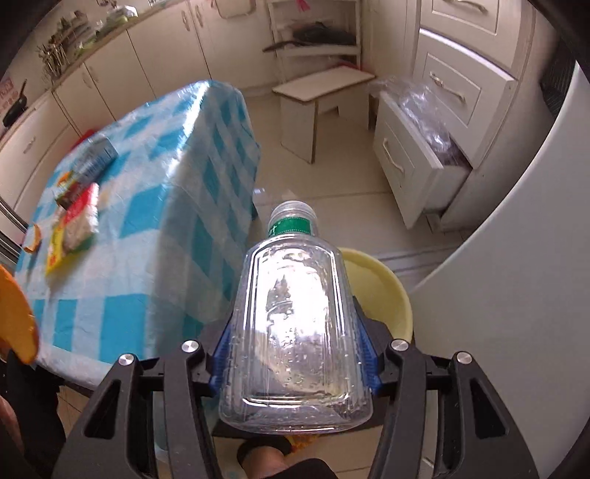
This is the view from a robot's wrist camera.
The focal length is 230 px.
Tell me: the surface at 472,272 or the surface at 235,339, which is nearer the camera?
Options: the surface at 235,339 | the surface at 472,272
the surface at 235,339
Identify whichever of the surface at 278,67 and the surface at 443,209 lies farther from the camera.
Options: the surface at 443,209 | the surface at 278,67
the surface at 278,67
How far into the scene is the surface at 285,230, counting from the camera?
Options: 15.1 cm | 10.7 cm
15.1 cm
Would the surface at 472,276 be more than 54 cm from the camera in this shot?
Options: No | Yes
No
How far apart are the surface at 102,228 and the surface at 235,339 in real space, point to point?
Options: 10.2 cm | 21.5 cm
21.5 cm
